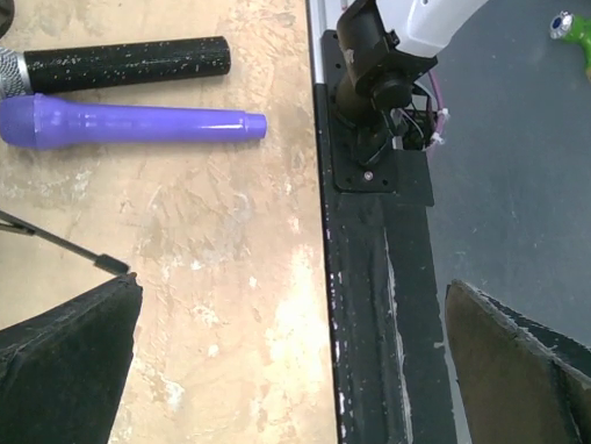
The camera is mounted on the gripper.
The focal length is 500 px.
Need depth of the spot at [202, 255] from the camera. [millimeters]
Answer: It's 468 millimeters away.
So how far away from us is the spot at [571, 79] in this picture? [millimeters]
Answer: Looks like 652 millimeters.
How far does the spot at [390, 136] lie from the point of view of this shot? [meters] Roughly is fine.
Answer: 0.54 meters.
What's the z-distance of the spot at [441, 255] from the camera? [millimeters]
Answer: Maybe 521 millimeters.
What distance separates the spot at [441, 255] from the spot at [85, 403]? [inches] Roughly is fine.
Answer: Approximately 18 inches.
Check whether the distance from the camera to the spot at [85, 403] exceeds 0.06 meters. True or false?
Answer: true
